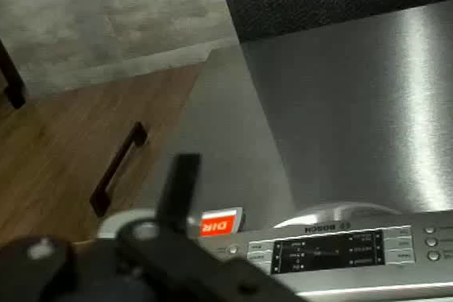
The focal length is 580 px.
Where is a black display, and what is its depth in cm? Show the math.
Position in the image: (343, 249)
Endpoints: (272, 256), (382, 247)
Span in the image = √((382 − 272)² + (256 − 247)²) = 110 px
Physical span ≈ 11.7 cm
Depth = focal length × physical span / span in the image = 580 × 11.7 / 110 = 61.7 cm
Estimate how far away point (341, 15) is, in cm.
126.6
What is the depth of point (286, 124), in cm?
90.3
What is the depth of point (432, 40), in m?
1.013
